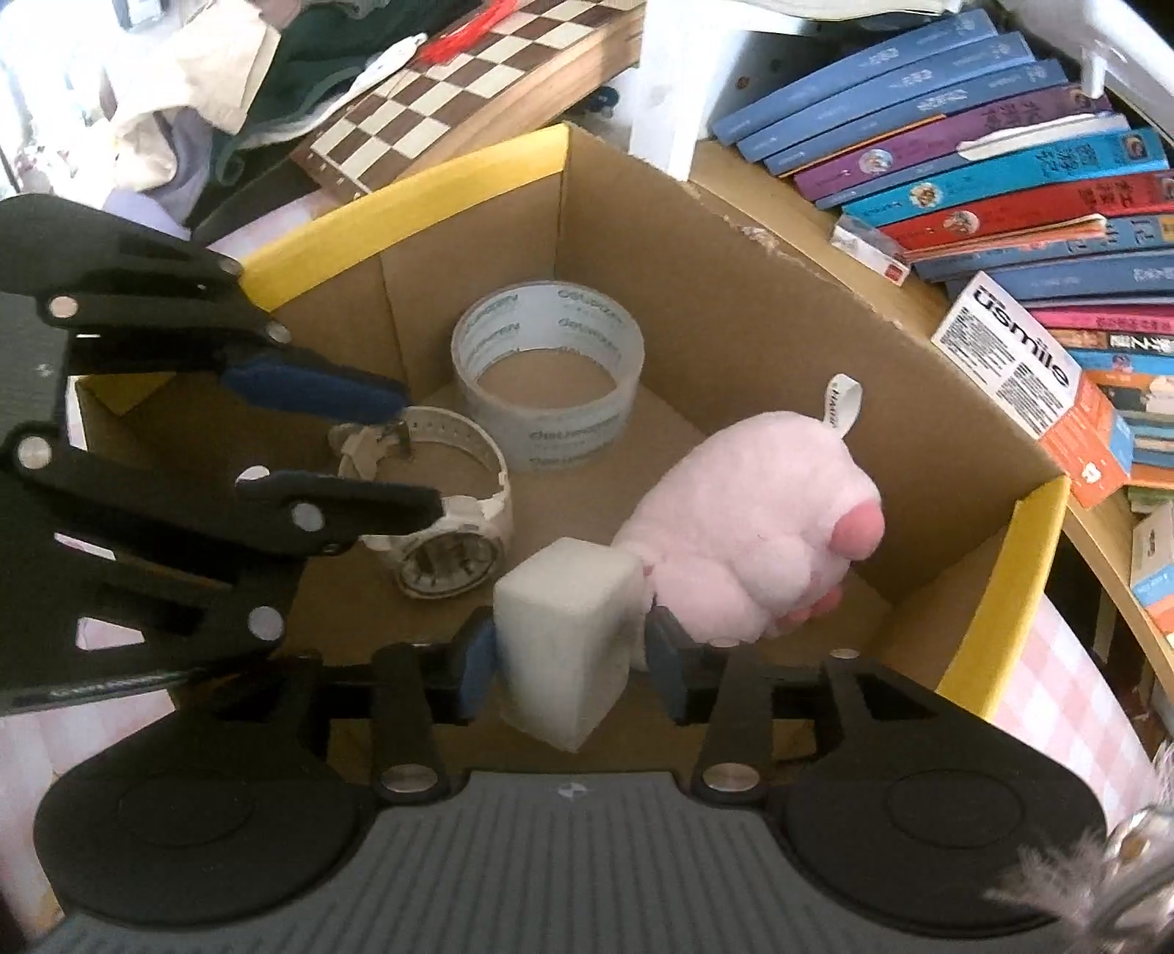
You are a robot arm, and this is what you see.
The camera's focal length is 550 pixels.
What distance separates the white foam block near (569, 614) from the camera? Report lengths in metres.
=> 0.126 metres.
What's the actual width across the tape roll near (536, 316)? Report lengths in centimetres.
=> 7.8 centimetres.
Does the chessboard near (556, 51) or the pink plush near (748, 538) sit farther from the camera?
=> The chessboard.
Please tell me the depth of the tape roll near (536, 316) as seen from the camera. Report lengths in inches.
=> 10.2 inches.
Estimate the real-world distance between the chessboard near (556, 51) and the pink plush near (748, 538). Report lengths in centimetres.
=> 32.3 centimetres.
